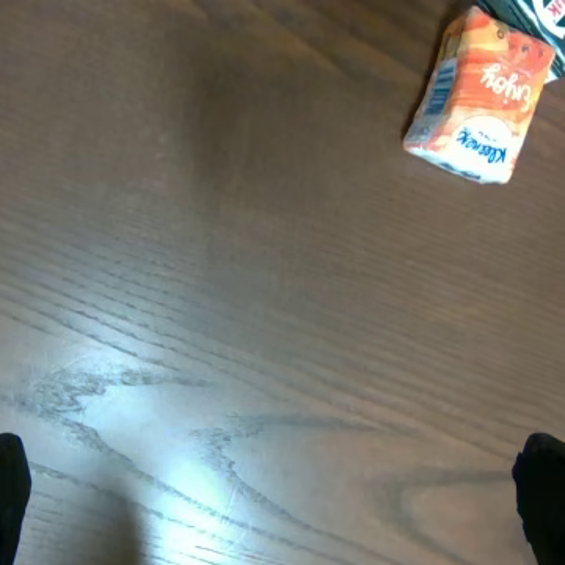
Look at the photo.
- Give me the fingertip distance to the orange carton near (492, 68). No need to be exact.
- approx 23 centimeters
